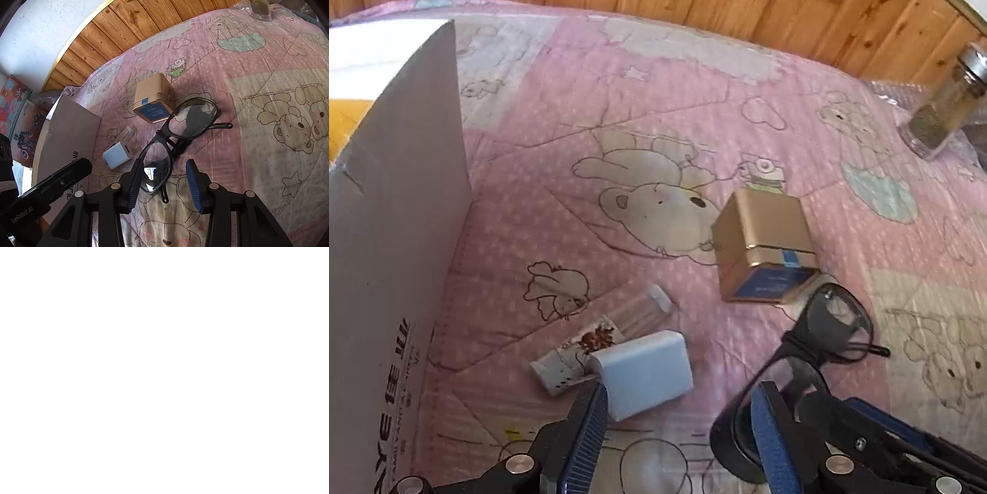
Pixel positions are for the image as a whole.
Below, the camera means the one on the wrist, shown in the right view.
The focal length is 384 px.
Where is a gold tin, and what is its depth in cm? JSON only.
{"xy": [764, 245], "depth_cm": 19.7}
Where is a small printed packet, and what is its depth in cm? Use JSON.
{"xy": [574, 358], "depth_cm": 17.7}
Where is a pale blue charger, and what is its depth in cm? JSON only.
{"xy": [643, 374], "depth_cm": 17.0}
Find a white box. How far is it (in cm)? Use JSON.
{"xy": [357, 314], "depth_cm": 8.8}
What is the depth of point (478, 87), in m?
0.26
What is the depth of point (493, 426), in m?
0.16
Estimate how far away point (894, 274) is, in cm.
29.0
